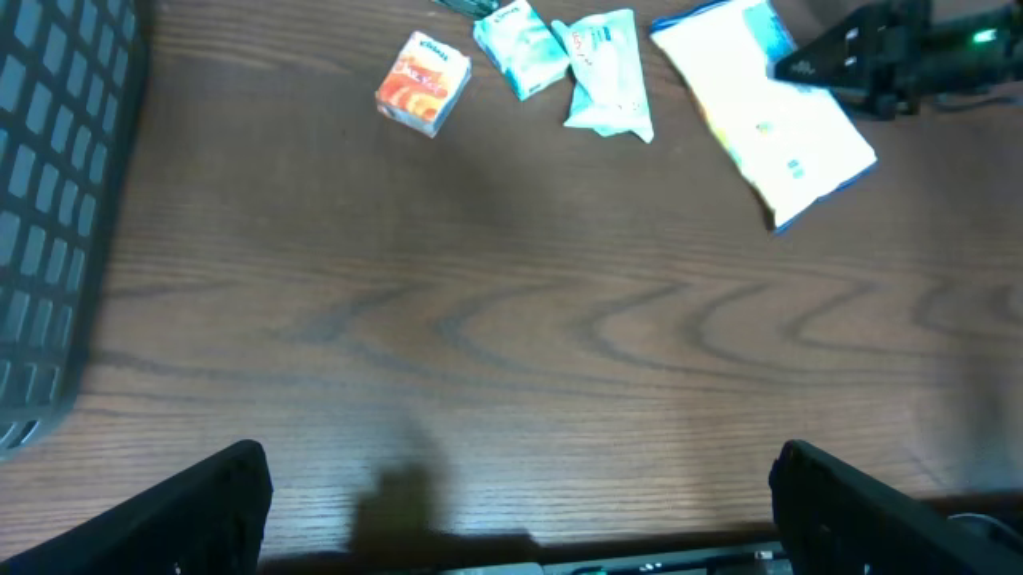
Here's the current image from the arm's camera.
camera to the orange box distance pls
(a) 256 mm
(b) 418 mm

(b)

Not the length, the width: how wide is the orange box?
(a) 55 mm
(b) 28 mm
(c) 210 mm
(d) 107 mm

(a)

